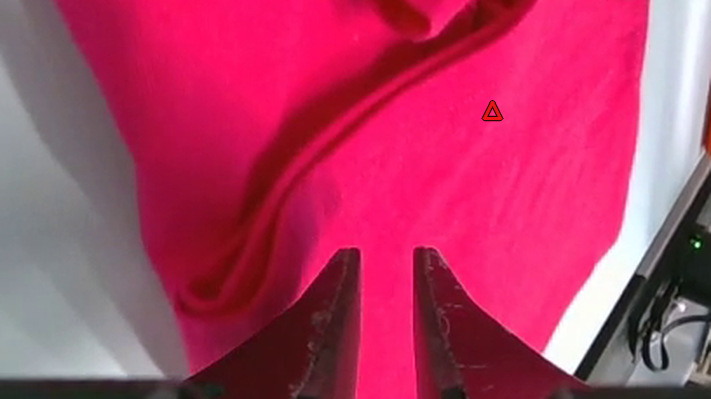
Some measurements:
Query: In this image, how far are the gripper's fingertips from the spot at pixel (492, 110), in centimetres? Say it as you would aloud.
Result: eight centimetres
